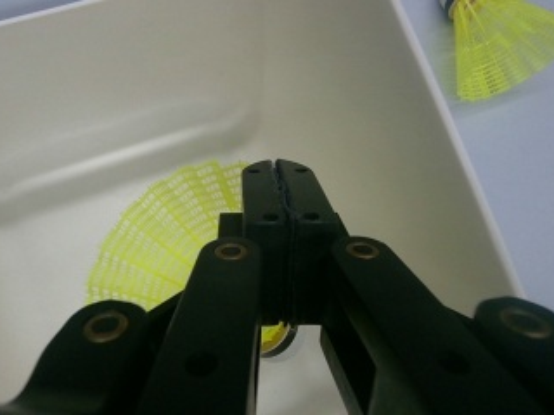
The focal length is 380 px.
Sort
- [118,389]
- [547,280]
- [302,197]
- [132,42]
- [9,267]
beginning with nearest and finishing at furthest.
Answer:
1. [118,389]
2. [302,197]
3. [132,42]
4. [9,267]
5. [547,280]

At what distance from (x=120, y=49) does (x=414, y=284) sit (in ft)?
0.515

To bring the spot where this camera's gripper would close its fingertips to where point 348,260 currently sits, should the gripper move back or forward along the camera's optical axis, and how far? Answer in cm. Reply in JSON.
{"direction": "back", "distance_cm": 3.0}

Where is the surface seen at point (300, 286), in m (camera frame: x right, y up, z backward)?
(0.005, -0.019, -0.090)

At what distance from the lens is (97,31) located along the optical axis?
14.9 centimetres

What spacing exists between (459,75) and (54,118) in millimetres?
249

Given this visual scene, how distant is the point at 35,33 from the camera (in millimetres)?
137

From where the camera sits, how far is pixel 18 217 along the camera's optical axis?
0.195 metres

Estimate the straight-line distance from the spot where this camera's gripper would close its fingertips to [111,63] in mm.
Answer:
114

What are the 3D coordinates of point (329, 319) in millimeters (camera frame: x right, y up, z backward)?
(12, -25, -86)

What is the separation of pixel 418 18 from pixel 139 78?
7.80 inches

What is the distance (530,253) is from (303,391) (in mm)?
176

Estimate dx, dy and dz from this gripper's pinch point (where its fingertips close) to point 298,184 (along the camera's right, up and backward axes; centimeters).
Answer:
(1.0, 0.2, -0.1)

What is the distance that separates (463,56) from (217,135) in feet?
0.555

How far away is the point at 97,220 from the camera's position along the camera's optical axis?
0.204 metres

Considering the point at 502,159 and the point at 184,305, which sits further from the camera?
the point at 502,159

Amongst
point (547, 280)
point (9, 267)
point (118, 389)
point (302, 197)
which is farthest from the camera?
point (547, 280)

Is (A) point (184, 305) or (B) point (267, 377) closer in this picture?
(A) point (184, 305)

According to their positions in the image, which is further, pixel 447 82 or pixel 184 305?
pixel 447 82

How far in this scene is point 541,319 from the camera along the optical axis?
0.065m

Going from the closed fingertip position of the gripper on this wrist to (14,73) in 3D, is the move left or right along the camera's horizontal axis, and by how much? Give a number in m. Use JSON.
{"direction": "left", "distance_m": 0.107}

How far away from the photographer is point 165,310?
0.073m

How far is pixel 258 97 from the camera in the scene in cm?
21.0

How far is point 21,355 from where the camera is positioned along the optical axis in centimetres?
18.8

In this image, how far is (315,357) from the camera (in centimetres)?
21.8

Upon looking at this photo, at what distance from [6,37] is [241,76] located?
0.347ft

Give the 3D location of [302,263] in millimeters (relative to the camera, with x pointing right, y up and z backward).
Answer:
(6, -13, -89)
